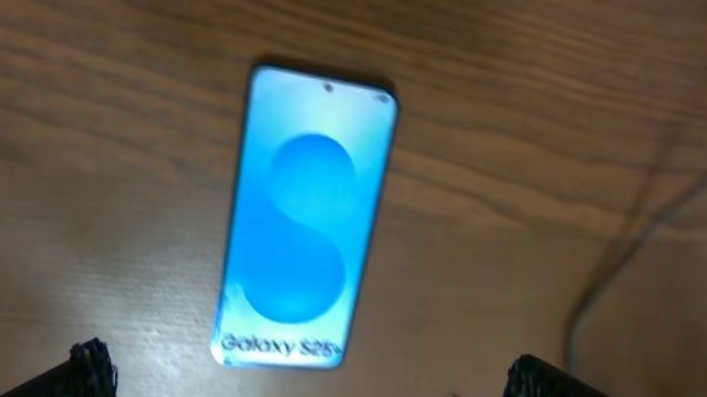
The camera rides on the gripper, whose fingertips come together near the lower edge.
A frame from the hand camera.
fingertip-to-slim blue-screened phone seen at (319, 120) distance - 14.0 centimetres
